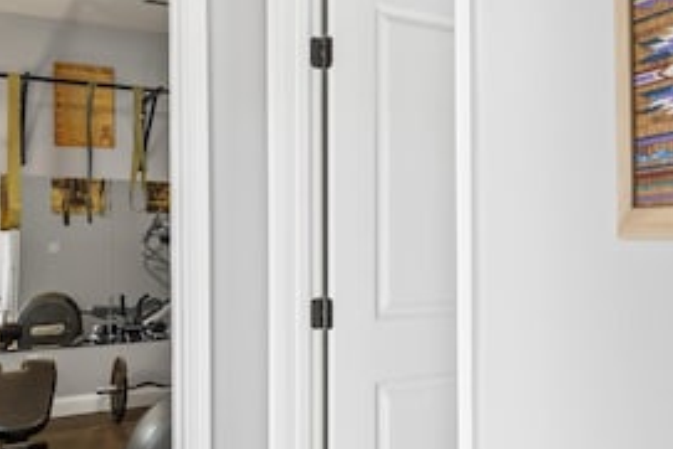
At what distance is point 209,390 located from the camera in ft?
7.26

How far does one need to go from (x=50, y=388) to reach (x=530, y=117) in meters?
3.55

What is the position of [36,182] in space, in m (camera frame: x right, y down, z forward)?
(-2.14, -0.31, 5.77)

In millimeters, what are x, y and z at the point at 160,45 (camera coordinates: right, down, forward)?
(-1316, -1363, 5973)

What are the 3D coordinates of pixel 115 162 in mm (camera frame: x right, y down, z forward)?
(-1651, -472, 5993)

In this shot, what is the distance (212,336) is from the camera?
2225 millimetres

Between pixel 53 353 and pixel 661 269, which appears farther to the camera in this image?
pixel 53 353

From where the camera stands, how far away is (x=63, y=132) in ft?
19.0

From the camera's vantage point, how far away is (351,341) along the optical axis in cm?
229

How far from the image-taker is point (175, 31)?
7.31ft

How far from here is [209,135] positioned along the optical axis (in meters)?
2.23

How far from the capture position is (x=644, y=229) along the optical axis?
953 millimetres

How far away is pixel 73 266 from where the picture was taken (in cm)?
593

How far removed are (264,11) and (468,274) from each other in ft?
4.17

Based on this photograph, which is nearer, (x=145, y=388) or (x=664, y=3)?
(x=664, y=3)

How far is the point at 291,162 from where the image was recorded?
2258 mm

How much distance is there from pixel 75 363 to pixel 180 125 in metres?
4.09

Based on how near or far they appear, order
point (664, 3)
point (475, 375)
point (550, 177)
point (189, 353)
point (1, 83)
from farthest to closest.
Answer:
point (1, 83)
point (189, 353)
point (475, 375)
point (550, 177)
point (664, 3)

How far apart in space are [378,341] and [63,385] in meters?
4.08

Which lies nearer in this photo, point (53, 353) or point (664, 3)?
point (664, 3)

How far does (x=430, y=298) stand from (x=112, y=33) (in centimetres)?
432

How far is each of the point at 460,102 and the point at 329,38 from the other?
0.99 m

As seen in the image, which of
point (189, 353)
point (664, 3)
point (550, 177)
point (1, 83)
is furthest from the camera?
point (1, 83)
